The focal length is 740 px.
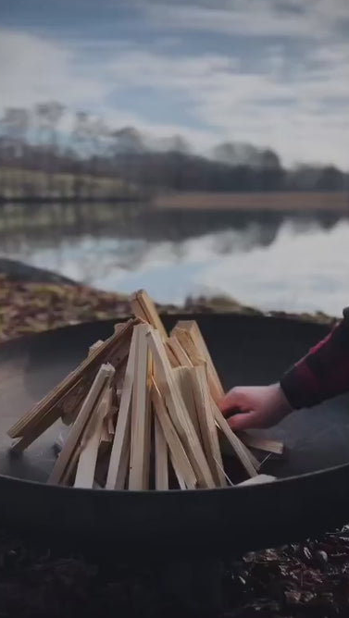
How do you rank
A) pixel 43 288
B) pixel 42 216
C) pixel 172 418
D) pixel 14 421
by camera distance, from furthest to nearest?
pixel 42 216
pixel 43 288
pixel 14 421
pixel 172 418

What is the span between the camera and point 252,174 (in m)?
3.90

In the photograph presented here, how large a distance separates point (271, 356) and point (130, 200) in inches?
103

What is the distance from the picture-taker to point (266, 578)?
4.33 ft

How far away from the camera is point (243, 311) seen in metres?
3.33

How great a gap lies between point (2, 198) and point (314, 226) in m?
1.83

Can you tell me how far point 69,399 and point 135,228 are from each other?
295 cm

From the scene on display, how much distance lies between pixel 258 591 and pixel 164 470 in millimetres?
300

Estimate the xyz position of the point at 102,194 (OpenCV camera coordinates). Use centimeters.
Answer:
(-42, -66, 428)

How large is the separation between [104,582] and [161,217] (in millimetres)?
3096

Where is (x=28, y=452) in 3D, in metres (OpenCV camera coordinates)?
(-0.28, 0.27, 1.41)

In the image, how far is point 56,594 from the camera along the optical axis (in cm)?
125

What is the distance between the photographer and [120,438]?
3.97 ft

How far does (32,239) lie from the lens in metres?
4.35

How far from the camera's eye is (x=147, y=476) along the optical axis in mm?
1194

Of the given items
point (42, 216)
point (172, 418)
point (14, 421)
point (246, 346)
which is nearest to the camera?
point (172, 418)

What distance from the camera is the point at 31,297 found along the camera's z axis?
358 centimetres

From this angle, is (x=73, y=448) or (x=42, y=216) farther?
(x=42, y=216)

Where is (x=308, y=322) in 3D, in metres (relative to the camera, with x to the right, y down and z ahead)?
(0.32, 0.03, 1.74)

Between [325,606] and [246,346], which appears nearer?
[325,606]

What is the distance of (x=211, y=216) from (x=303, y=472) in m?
2.93

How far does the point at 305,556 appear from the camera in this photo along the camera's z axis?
4.60 feet

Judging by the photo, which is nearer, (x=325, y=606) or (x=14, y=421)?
(x=325, y=606)
